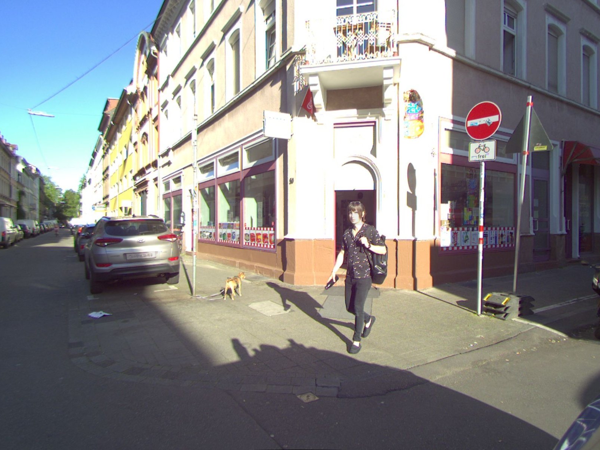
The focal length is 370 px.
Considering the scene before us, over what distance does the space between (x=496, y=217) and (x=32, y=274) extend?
1385 centimetres

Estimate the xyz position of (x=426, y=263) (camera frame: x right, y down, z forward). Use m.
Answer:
(2.68, 0.79, 7.92)

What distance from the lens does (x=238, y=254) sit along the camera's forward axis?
11441 millimetres

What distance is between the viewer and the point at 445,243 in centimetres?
850

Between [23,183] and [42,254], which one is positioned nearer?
[42,254]

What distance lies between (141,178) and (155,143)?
4238mm

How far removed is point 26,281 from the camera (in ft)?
32.9

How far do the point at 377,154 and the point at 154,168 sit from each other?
58.7 ft

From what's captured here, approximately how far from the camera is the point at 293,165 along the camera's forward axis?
27.9 ft

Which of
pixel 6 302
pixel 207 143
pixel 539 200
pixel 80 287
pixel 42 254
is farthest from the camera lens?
pixel 42 254

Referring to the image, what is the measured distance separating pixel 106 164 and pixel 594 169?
51.8 meters

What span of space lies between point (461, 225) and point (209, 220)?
9.78m

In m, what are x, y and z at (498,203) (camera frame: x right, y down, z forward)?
(5.61, -0.59, 10.51)

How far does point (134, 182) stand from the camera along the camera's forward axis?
29222mm

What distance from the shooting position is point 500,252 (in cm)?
959

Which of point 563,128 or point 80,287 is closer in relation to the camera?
point 80,287

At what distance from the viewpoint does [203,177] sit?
14878 millimetres

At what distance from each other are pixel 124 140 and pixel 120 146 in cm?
268

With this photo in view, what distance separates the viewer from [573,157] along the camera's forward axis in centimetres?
1124

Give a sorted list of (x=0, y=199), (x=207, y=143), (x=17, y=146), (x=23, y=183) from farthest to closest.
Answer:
(x=23, y=183), (x=17, y=146), (x=0, y=199), (x=207, y=143)

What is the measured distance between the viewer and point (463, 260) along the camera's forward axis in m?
8.77

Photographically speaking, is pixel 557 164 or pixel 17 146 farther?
pixel 17 146

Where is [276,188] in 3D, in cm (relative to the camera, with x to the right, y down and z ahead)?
(-58, -88, 929)
